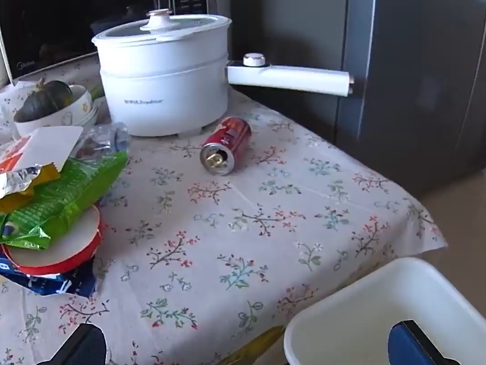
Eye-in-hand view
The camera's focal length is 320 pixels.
shallower of the white electric pot at [167, 79] and the red-rimmed white lid at [79, 243]	The red-rimmed white lid.
the red can at [226, 144] physical width	49 millimetres.
